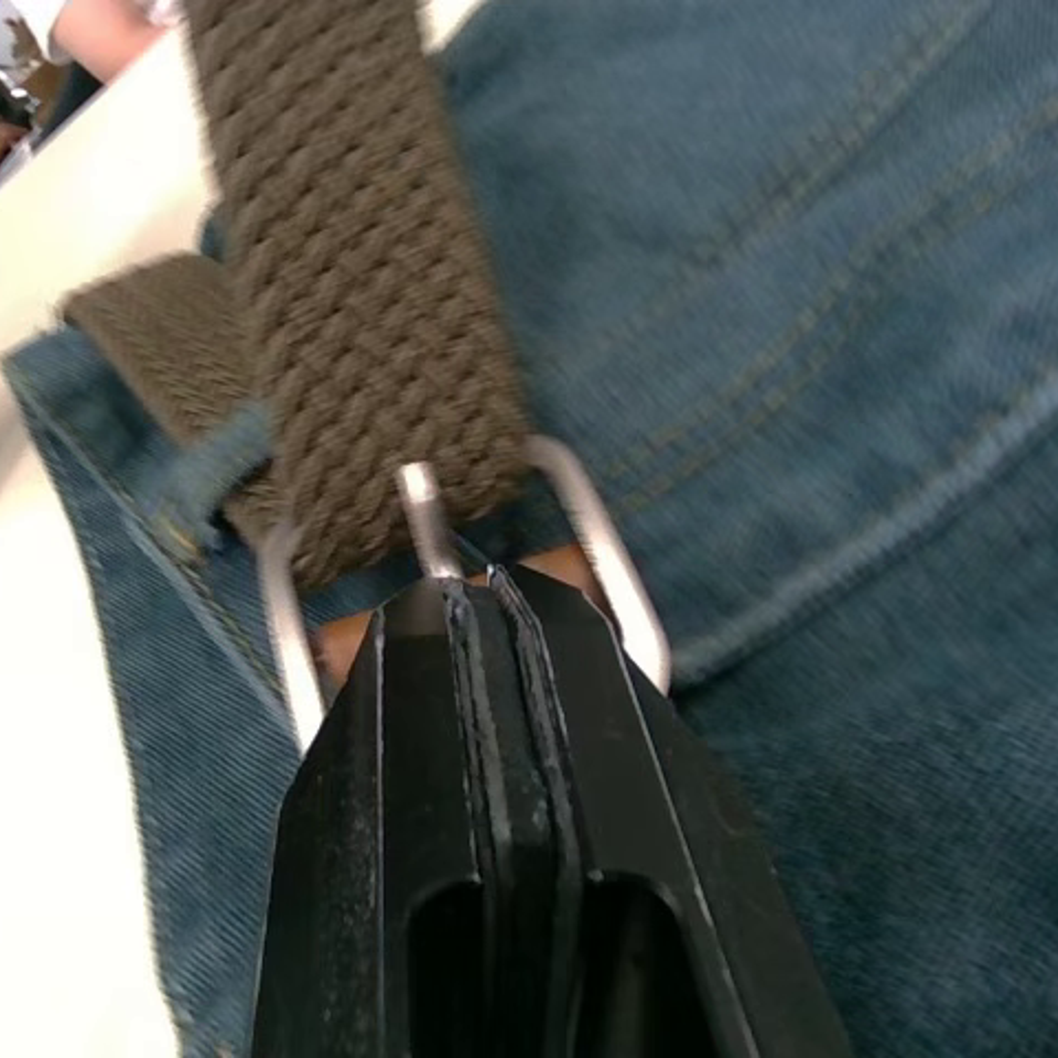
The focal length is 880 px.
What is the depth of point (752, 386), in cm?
12.2
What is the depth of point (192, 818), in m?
0.13
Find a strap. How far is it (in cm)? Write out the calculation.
Location: (360, 263)
Edges: (237, 295), (480, 241)
Size in the image = √((480 - 237)² + (295 - 241)²) = 249 px
Actual size ≈ 3.1 cm
Depth = focal length · actual size / size in the image = 880 · 3.1 / 249 = 11.0 cm
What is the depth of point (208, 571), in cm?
14.0
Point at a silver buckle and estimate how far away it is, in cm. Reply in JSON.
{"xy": [549, 457], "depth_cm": 10.8}
